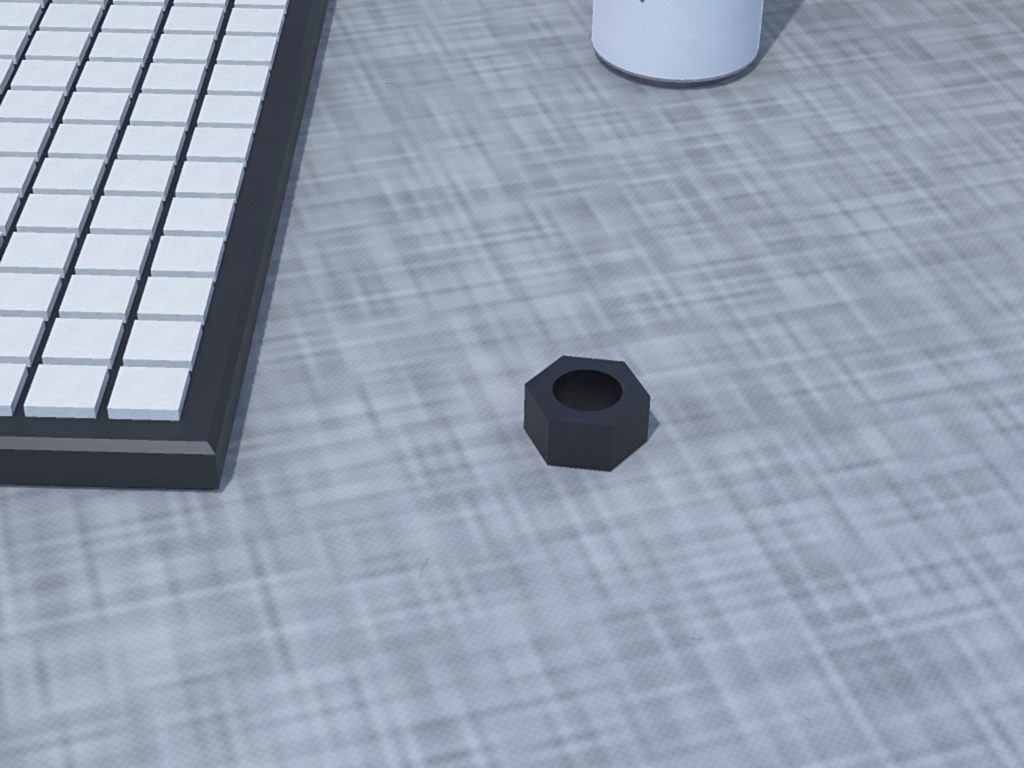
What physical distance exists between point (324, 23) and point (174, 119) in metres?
0.104

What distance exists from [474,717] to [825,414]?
131 millimetres

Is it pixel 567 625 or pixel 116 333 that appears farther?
pixel 116 333

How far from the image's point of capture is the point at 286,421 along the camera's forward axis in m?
0.465

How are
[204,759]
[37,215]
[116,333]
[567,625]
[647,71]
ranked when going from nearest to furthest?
[204,759]
[567,625]
[116,333]
[37,215]
[647,71]

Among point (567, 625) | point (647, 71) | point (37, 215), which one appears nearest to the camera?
point (567, 625)

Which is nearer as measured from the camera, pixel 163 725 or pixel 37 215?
pixel 163 725

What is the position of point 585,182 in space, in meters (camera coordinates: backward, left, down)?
(-0.557, -0.021, -0.058)

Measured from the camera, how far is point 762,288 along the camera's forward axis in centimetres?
51.4

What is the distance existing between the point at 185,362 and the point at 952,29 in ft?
1.013

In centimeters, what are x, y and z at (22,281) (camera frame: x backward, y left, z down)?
(-48.1, 12.1, -2.5)

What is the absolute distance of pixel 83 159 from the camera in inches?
20.82

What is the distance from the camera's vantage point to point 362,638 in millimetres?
406

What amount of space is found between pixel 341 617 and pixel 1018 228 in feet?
0.781

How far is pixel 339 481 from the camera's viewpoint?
44.7 centimetres

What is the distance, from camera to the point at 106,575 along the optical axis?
1.378ft

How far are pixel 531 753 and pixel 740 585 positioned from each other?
67 millimetres

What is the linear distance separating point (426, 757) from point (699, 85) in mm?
288

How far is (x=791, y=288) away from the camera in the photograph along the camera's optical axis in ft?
1.687

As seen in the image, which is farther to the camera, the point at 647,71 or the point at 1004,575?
the point at 647,71

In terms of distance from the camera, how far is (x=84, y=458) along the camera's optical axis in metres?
0.436

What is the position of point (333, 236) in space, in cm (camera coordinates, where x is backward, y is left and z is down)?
(-53.1, 4.9, -4.0)

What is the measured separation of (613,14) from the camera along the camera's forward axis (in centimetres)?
59.6
